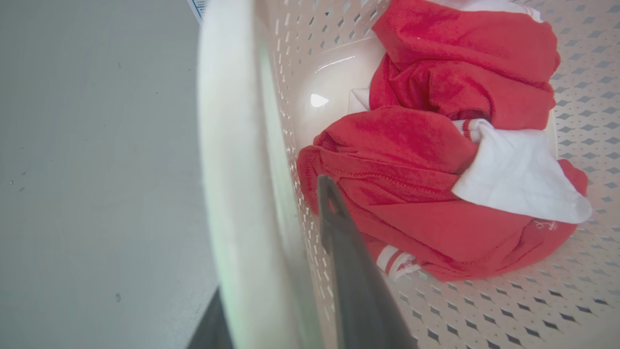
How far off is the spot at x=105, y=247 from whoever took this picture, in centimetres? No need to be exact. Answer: 40
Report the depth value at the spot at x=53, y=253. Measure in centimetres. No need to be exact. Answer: 39
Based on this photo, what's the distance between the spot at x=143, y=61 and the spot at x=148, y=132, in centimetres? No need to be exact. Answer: 14
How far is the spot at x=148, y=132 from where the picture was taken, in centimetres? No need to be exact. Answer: 42
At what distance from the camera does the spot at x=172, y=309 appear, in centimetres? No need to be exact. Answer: 40
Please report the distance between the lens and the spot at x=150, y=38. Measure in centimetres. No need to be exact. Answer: 43
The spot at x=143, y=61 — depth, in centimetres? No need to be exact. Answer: 43
